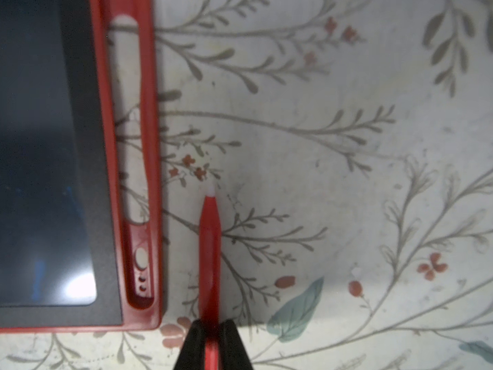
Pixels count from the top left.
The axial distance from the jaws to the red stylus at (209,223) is 0.9 cm.
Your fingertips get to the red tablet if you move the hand 7.1 cm to the left, 3.9 cm up and 0.4 cm forward.
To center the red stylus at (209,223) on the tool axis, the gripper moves 0.3 cm to the left and 4.4 cm up.
